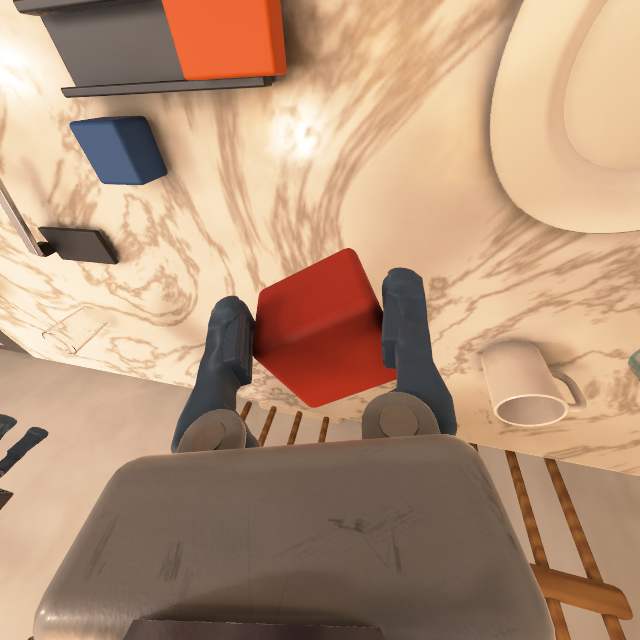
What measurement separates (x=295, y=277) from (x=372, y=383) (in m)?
0.069

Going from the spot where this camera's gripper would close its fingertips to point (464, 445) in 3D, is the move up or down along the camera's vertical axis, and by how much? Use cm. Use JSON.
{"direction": "down", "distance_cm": 3.0}

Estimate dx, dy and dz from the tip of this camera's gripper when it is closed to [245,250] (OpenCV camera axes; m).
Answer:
(-0.108, -0.095, 0.261)

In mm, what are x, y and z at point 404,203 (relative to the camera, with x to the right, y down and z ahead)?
(95, -132, 292)

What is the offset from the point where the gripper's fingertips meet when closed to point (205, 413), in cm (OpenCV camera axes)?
(-3.3, 3.7, -4.4)

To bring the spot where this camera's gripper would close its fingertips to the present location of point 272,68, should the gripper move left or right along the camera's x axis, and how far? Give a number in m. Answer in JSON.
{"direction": "left", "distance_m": 0.033}

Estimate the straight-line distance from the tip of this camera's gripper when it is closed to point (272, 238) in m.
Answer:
0.267

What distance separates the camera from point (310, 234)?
34.3 centimetres

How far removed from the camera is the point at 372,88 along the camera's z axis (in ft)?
0.765

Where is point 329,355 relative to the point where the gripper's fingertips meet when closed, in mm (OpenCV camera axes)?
(7, 24, -7)

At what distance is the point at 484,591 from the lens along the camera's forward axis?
0.030 metres

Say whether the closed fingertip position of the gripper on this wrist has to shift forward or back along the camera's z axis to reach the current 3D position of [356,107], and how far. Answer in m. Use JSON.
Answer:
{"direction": "forward", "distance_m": 0.122}

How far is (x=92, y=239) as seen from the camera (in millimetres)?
418

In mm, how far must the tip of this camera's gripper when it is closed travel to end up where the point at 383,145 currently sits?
226

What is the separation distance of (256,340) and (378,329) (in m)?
0.054

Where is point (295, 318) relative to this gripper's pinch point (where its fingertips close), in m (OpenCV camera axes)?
(-0.008, 0.008, -0.010)

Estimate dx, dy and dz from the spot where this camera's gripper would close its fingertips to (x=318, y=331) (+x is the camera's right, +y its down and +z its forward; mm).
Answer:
(2, 13, -17)

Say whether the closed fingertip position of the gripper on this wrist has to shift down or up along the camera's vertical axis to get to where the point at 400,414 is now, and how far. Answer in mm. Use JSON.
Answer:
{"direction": "down", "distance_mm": 32}

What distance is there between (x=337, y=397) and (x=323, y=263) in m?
0.072

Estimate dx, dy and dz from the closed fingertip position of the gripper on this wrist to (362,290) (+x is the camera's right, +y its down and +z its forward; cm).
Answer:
(2.0, -0.4, -1.8)
